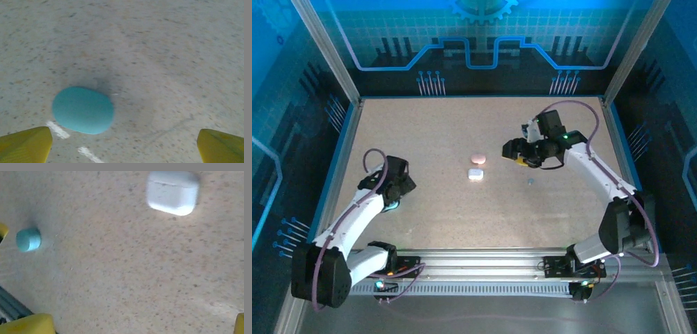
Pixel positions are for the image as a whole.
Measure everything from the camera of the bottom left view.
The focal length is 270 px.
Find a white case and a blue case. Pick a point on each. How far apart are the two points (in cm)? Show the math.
White case: at (172, 191), depth ≈ 26.4 cm
Blue case: at (29, 239), depth ≈ 48.1 cm
Gap in the image plane ≈ 23.8 cm
Depth gap = 48.1 - 26.4 = 21.7 cm
Total distance = √(gap in the image plane² + depth gap²) = √(23.8² + 21.7²) = 32.2 cm
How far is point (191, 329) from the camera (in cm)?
29.2
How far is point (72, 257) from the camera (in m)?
0.434
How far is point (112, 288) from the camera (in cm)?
37.5
